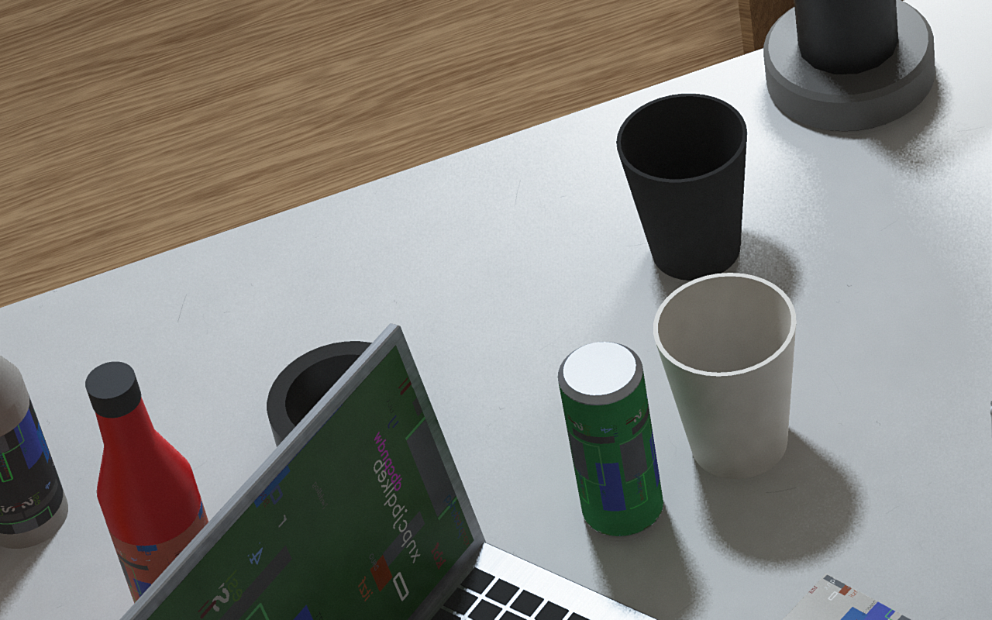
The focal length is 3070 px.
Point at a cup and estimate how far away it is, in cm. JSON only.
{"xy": [730, 339], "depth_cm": 199.4}
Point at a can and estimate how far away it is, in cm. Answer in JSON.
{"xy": [611, 438], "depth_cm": 189.8}
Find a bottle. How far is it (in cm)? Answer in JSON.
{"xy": [140, 480], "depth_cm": 183.9}
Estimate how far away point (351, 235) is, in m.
2.204
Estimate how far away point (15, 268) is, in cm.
346.0
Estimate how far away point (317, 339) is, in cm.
213.4
